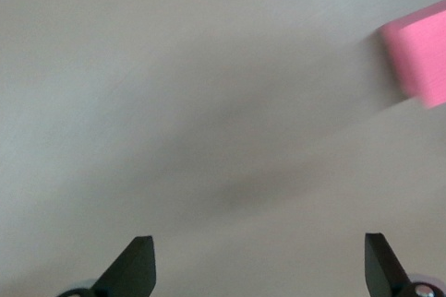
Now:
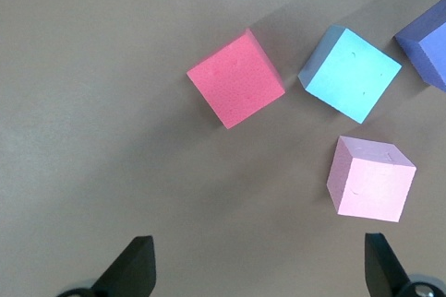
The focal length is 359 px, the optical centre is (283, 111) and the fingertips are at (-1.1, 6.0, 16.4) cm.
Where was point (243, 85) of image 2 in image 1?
out of view
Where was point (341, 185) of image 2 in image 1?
out of view
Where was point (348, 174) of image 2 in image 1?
out of view
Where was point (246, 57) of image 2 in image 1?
out of view
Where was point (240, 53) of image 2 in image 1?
out of view
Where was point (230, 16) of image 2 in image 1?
out of view
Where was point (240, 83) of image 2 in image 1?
out of view
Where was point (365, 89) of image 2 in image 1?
out of view
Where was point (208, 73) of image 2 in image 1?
[429, 32]
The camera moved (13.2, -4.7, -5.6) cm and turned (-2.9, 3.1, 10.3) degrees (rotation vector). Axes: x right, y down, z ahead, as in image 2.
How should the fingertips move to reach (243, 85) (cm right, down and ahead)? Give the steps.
In image 1: out of view, so can't triangulate
Depth: about 29.7 cm
Right of the camera = (x - centre x) * depth / focal length = (243 - 283) * 29.7 / 359 = -3.3 cm
Down from the camera = (y - centre y) * depth / focal length = (85 - 111) * 29.7 / 359 = -2.2 cm
From the fingertips = (right, down, depth) - fingertips = (-3.3, -2.2, 29.7) - (-1.1, 6.0, 16.4) = (-2.2, -8.2, 13.3) cm
Would closing now pinch that exact spot? no
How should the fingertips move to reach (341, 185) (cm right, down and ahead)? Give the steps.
In image 1: out of view, so can't triangulate
Depth: about 34.2 cm
Right of the camera = (x - centre x) * depth / focal length = (341 - 283) * 34.2 / 359 = 5.5 cm
Down from the camera = (y - centre y) * depth / focal length = (185 - 111) * 34.2 / 359 = 7.0 cm
From the fingertips = (right, down, depth) - fingertips = (5.5, 7.0, 34.2) - (-1.1, 6.0, 16.4) = (6.6, 1.0, 17.8) cm
Would closing now pinch that exact spot? no
